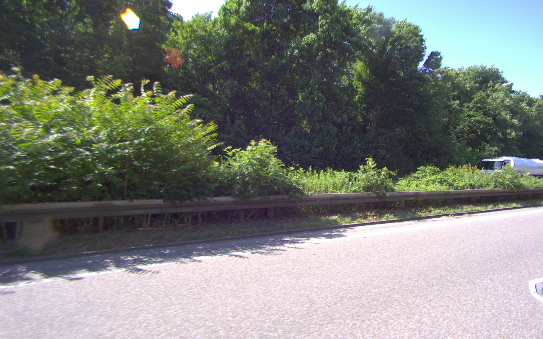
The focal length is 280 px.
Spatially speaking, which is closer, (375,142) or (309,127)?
(375,142)

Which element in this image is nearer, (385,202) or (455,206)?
(385,202)

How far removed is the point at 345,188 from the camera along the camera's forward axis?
9.24 metres

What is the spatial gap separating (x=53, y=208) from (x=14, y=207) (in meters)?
0.52

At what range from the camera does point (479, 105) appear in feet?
173

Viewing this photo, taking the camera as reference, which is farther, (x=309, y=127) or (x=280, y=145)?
(x=309, y=127)

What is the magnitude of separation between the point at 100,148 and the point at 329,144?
2704 centimetres

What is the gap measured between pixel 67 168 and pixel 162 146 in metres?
1.87

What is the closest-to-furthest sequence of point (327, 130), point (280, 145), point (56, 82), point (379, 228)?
point (56, 82) < point (379, 228) < point (280, 145) < point (327, 130)

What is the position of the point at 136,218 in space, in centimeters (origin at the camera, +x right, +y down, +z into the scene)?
(-335, 110, 682)

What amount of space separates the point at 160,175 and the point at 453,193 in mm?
11673

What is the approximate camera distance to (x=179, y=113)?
21.9 ft

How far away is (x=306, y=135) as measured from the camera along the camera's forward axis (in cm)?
3014

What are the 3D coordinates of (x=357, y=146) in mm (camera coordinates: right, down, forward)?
(9540, -2760, 31527)

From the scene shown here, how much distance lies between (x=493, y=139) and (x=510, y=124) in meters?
4.37

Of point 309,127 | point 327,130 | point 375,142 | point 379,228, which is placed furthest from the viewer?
point 309,127

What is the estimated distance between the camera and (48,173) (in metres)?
5.04

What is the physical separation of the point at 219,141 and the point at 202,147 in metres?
0.40

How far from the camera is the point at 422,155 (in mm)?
39168

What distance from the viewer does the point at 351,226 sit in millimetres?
7651

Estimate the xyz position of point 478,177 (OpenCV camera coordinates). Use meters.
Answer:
(10.78, 0.28, 14.61)

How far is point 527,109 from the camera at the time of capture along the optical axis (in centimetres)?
6029

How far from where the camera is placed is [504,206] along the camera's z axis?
42.4ft
